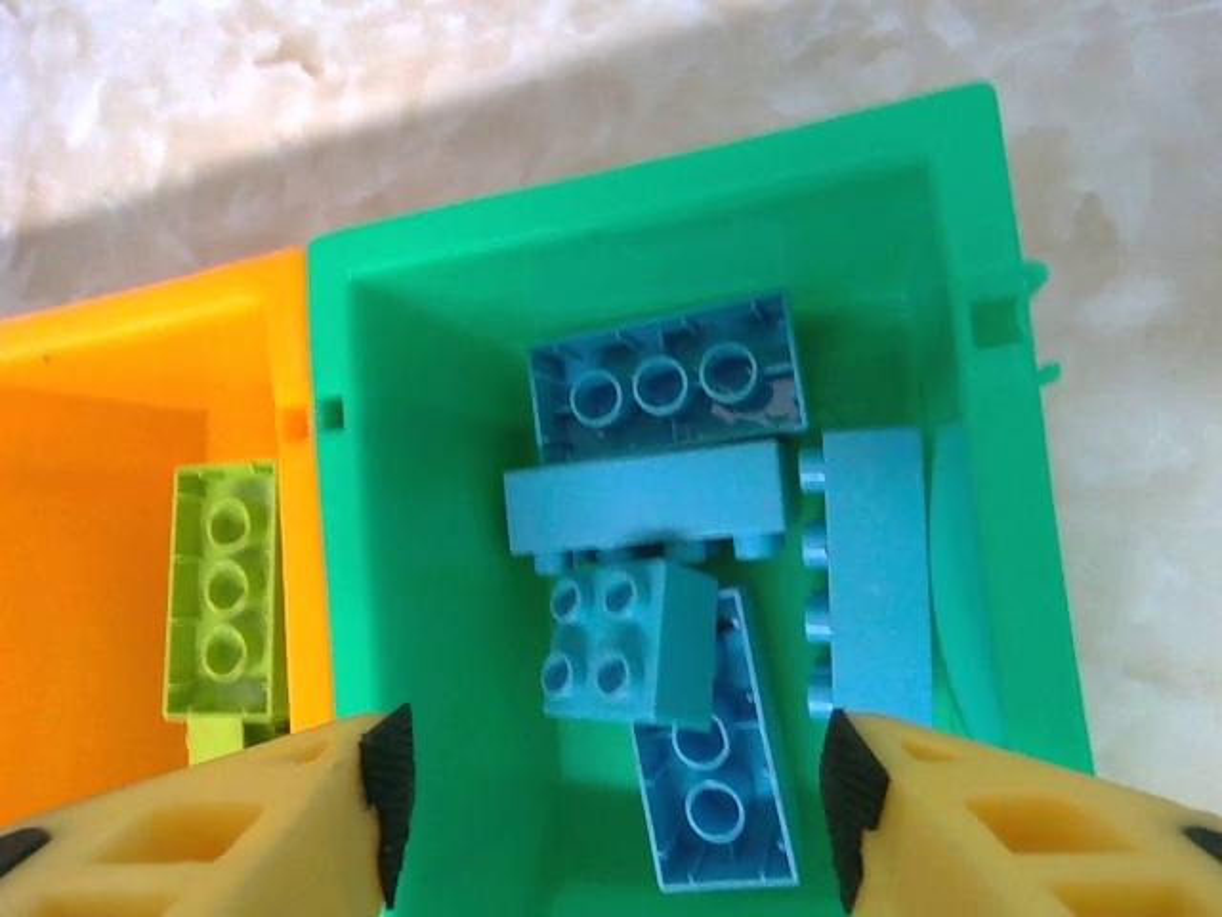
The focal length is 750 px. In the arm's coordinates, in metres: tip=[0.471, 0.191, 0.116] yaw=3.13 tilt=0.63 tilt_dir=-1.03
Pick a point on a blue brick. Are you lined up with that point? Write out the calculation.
Blue brick: at (711, 782)
Going straight down, the gripper lands at: (742, 648)
Offset right in the image ≈ -0.008 m
Offset up in the image ≈ -0.029 m
Image right, in the arm's axes = (cos(yaw), sin(yaw)) = (cos(3.13), sin(3.13)) = (-1.000, 0.012)
Image up, in the arm's axes = (-sin(yaw), cos(yaw)) = (-0.012, -1.000)
Move = offset right * image right + offset up * image up = -0.008 * (-1.000, 0.012) + (-0.029) * (-0.012, -1.000) = (0.008, 0.029) m
Goal = tip + move = (0.471, 0.191) + (0.008, 0.029) = (0.479, 0.220) m
Distance to move = sqrt(0.008^2 + 0.029^2) = 0.030 m
Lined up (within 0.02 m)? 0.030 >= 0.02, so no
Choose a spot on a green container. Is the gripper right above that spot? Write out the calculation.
Green container: at (871, 214)
Going straight down, the gripper lands at: (742, 648)
Offset right in the image ≈ 0.030 m
Offset up in the image ≈ 0.080 m
Image right, in the arm's axes = (cos(yaw), sin(yaw)) = (cos(3.13), sin(3.13)) = (-1.000, 0.012)
Image up, in the arm's axes = (-sin(yaw), cos(yaw)) = (-0.012, -1.000)
Move = offset right * image right + offset up * image up = 0.030 * (-1.000, 0.012) + 0.080 * (-0.012, -1.000) = (-0.031, -0.080) m
Goal = tip + move = (0.471, 0.191) + (-0.031, -0.080) = (0.440, 0.111) m
Distance to move = sqrt((-0.031)^2 + (-0.080)^2) = 0.086 m
Lined up (within 0.02 m)? 0.086 >= 0.02, so no
